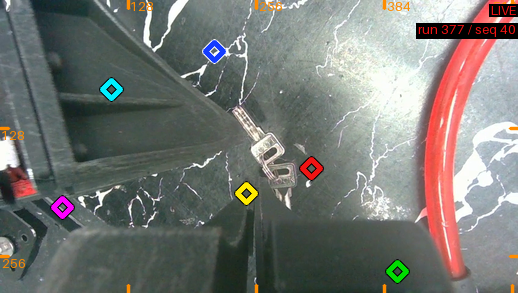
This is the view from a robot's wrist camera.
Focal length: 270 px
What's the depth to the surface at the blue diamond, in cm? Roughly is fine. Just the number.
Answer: 16
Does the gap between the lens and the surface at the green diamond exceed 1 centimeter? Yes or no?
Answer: yes
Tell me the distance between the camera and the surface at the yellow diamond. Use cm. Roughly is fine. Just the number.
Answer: 12
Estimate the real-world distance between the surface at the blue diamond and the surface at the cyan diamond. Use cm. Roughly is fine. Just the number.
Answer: 8
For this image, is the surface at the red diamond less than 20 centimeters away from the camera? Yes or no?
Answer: yes
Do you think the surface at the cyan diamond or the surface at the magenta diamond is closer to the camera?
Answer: surface at the cyan diamond
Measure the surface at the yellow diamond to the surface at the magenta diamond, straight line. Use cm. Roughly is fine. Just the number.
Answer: 19
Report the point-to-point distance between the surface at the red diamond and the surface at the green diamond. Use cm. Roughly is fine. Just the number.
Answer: 13
